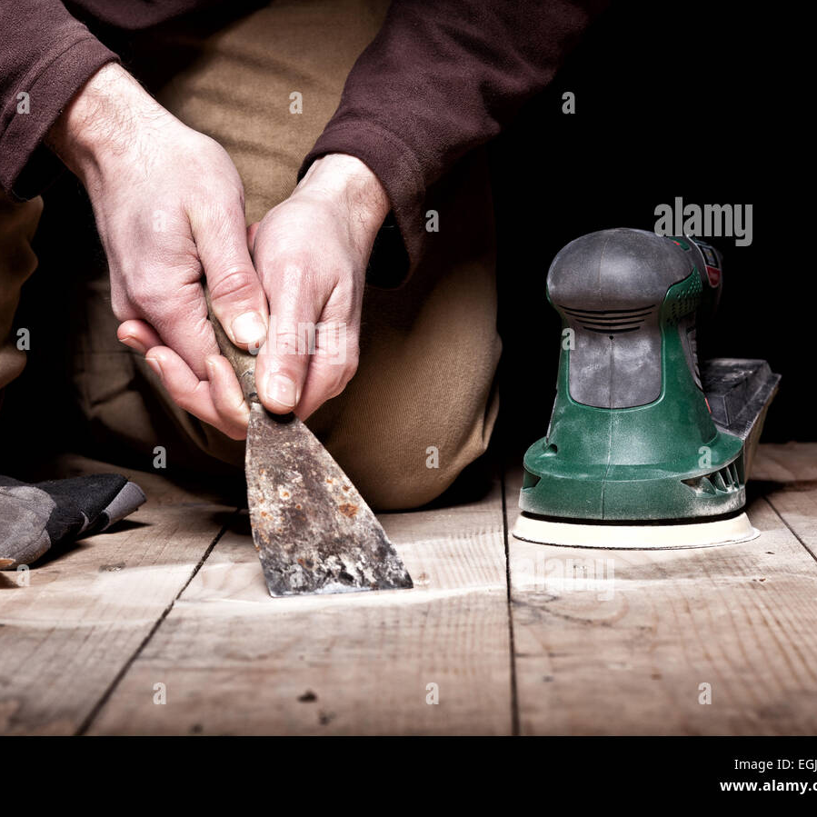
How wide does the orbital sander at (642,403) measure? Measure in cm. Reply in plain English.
I'd estimate 11.5 cm.
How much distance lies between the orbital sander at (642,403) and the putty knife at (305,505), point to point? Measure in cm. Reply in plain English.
approx 21.8 cm
